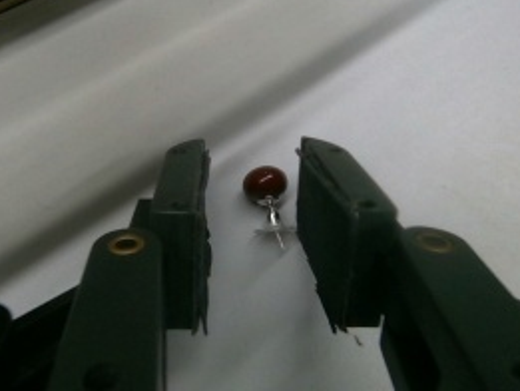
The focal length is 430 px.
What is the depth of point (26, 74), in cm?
13.2
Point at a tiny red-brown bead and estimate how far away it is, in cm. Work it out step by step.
Pixel: (263, 184)
Edge pixels: (244, 183), (285, 183)
Apparent span = 285 - 244 = 41 px
Actual span ≈ 1.1 cm
Depth = focal length * actual span / apparent span = 430 * 1.1 / 41 = 11.5 cm
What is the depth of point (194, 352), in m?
0.100
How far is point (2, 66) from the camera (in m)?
0.133
